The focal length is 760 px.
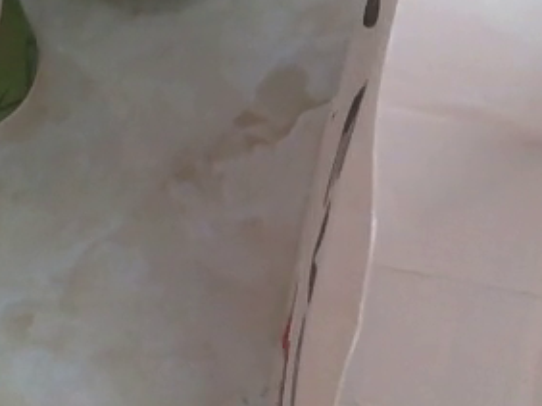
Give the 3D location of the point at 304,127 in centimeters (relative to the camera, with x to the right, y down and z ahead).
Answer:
(1.5, -3.4, 34.6)

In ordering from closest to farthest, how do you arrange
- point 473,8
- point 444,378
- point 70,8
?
point 473,8
point 444,378
point 70,8

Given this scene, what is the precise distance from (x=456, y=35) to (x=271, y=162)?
105mm

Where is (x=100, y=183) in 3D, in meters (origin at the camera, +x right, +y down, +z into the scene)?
(-0.075, -0.008, 0.336)

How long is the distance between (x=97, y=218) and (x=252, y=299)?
0.08 meters

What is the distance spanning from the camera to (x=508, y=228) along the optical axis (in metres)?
0.33

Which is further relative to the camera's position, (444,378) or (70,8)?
(70,8)

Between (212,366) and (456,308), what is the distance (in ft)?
0.36

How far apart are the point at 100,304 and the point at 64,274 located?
21 millimetres

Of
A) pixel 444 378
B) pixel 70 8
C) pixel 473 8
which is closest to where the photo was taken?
pixel 473 8

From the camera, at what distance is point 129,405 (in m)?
0.32

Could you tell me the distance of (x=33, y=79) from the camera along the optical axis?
1.061ft

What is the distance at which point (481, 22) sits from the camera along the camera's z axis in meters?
0.26

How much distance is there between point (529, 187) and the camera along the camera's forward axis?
332mm

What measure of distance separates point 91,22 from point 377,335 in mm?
188

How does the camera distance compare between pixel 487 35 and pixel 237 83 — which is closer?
pixel 487 35

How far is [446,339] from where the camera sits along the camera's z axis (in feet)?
1.06

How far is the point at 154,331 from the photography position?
329 mm

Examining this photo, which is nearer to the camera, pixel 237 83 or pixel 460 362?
pixel 460 362

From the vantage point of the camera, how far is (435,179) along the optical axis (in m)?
0.33

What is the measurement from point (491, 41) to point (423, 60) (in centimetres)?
3.0

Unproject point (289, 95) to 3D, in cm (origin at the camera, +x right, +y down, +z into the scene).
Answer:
(0.8, -4.8, 34.7)

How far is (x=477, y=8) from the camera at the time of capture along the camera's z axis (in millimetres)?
252
